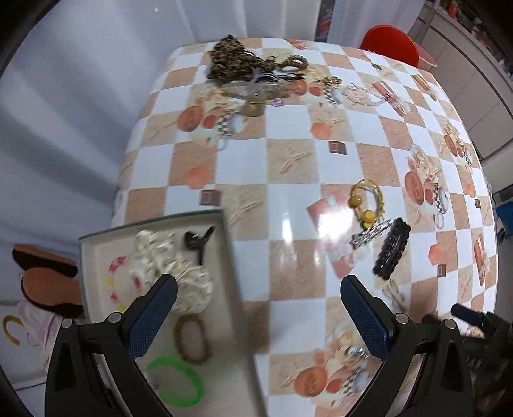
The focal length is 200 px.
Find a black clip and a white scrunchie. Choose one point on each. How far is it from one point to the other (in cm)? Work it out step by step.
Black clip: pixel (197, 241), depth ~ 19.7 cm
White scrunchie: pixel (173, 266), depth ~ 18.1 cm
Difference across the image ~ 3.3 cm
Depth difference = 19.7 - 18.1 = 1.6 cm
Distance = sqrt(difference across the image**2 + depth difference**2) = sqrt(3.3**2 + 1.6**2) = 3.7 cm
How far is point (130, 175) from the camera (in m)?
0.236
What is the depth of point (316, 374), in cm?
17.7
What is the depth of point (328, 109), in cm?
25.7
